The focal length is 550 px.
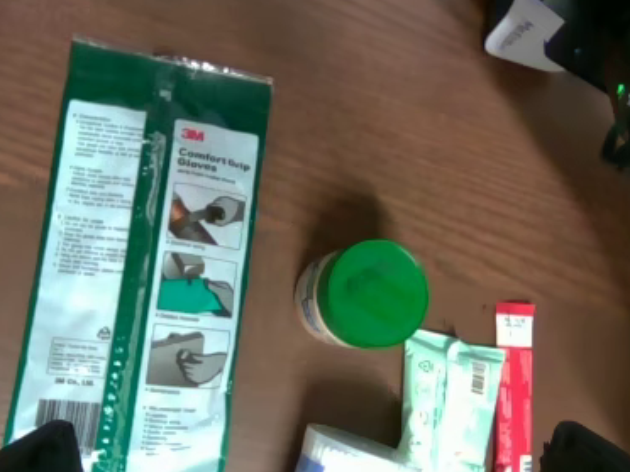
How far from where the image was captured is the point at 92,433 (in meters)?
0.334

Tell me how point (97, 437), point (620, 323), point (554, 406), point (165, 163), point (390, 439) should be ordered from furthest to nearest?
1. point (620, 323)
2. point (554, 406)
3. point (390, 439)
4. point (165, 163)
5. point (97, 437)

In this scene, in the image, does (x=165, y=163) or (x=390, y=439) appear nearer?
(x=165, y=163)

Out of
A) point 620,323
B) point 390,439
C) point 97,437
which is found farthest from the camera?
point 620,323

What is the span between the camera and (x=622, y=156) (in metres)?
0.301

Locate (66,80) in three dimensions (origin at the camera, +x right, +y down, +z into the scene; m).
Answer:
(-0.168, -0.105, 0.373)

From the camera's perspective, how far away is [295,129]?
1.382 feet

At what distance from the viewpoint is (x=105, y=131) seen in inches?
14.60

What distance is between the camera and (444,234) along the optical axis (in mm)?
442

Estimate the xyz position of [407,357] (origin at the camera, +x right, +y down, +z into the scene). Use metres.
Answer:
(0.068, 0.091, 0.406)

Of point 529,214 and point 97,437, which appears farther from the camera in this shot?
point 529,214

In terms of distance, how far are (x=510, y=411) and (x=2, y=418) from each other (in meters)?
0.360

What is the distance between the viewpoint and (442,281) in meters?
0.435

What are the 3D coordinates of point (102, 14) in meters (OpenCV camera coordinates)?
(-0.152, -0.158, 0.395)

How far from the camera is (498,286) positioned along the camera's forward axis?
0.448 meters

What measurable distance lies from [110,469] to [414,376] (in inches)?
8.40

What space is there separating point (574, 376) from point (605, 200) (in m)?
0.158

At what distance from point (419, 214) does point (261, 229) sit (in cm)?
12.7

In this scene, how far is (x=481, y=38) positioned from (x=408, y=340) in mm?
269

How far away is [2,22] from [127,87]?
0.309ft

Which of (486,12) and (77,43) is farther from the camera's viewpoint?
(486,12)

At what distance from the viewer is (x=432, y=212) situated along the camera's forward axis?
44.2 centimetres

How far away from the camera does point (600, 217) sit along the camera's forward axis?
0.486m
